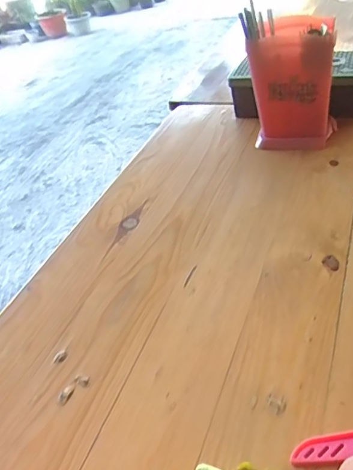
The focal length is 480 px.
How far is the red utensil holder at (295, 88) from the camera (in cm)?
71.0
